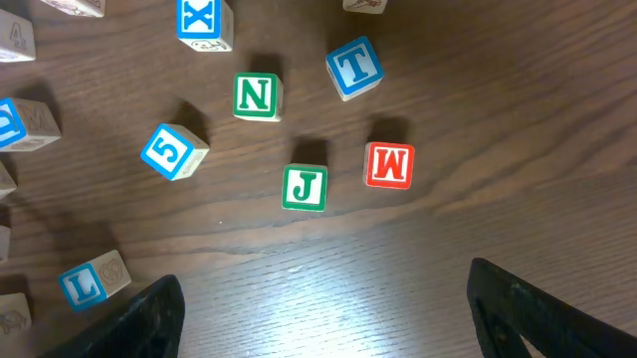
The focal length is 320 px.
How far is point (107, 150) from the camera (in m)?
0.26
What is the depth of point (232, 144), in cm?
25.3
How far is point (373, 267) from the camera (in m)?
0.26
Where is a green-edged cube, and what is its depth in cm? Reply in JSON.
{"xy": [304, 175], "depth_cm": 22.2}
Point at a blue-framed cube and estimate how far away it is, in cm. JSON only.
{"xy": [354, 69], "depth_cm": 21.4}
